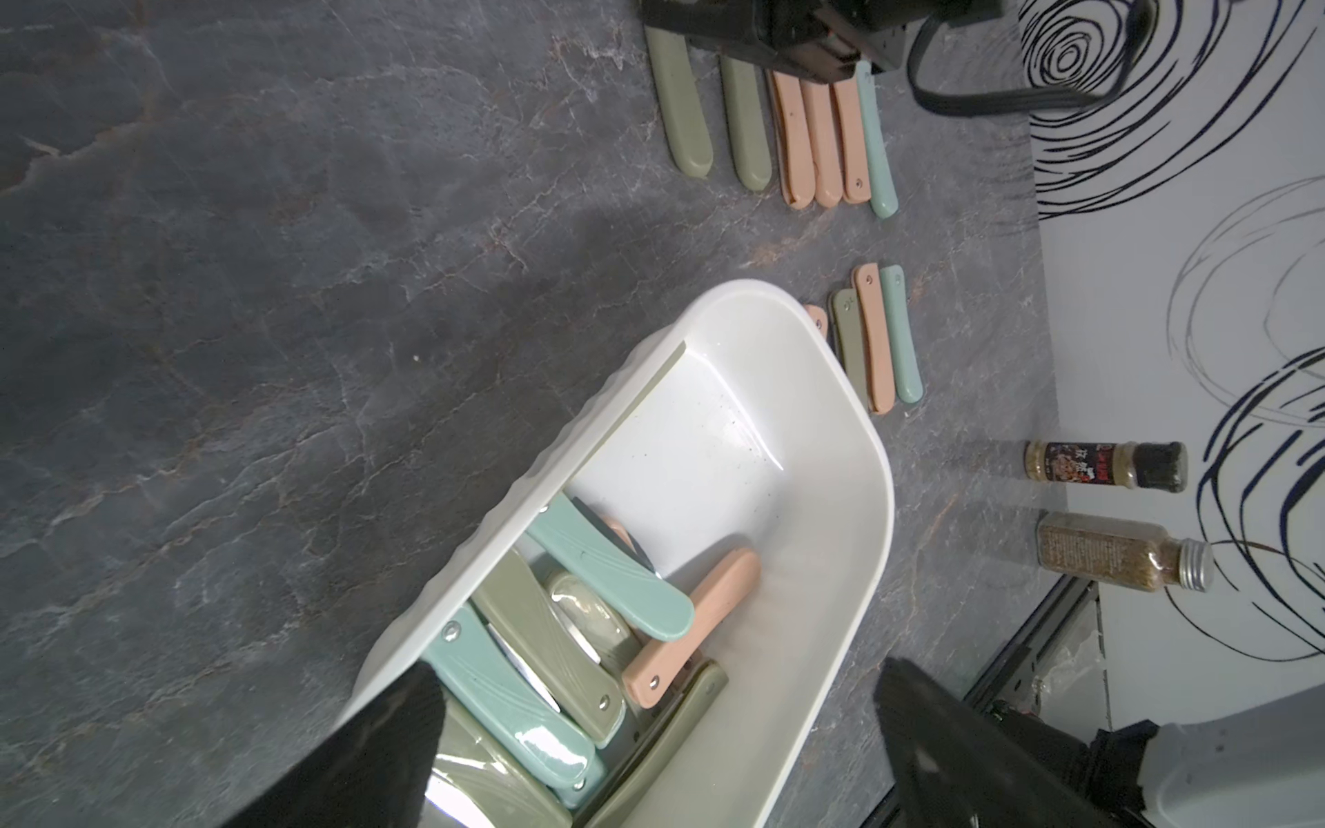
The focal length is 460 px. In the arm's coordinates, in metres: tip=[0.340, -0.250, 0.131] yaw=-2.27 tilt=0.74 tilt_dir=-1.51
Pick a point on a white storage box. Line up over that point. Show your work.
White storage box: pixel (724, 446)
Spot straight below the gripper: (512, 560)
Error right in the image ~ 0.125 m
Error up in the image ~ 0.037 m
Image right, in the arm's axes = (cos(yaw), sin(yaw)) = (cos(-2.27), sin(-2.27)) = (-0.644, -0.765)
Image up, in the arm's axes = (-sin(yaw), cos(yaw)) = (0.765, -0.644)
Move = error right * image right + error up * image up = 0.125 * (-0.644, -0.765) + 0.037 * (0.765, -0.644) = (-0.052, -0.119) m
New position = tip + move = (0.340, -0.250) + (-0.052, -0.119) = (0.288, -0.369) m
Length of the move = sqrt((-0.052)**2 + (-0.119)**2) = 0.130 m
Lined up to begin with (within 0.02 m)? 0.130 >= 0.02, so no
